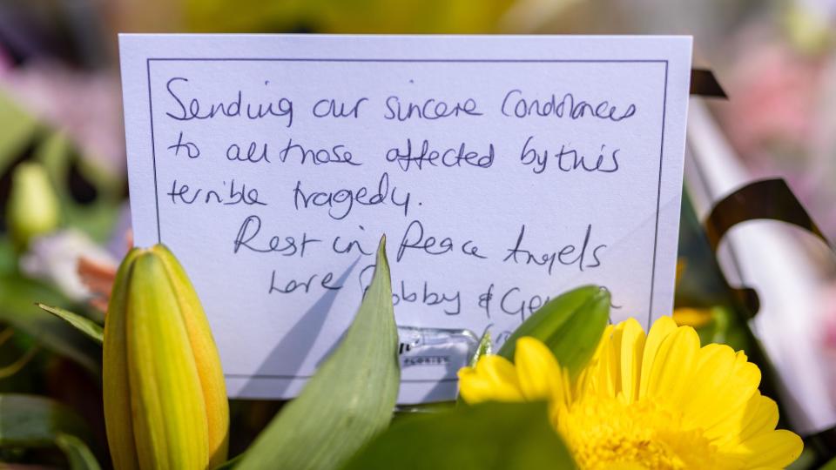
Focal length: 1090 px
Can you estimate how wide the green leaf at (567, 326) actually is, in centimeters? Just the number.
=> 1.2
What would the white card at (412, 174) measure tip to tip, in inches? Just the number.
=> 4.0
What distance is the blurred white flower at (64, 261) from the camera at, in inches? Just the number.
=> 10.7
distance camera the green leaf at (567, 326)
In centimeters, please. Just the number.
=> 17.9
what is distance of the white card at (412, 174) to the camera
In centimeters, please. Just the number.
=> 20.3
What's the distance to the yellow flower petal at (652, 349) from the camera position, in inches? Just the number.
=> 7.1
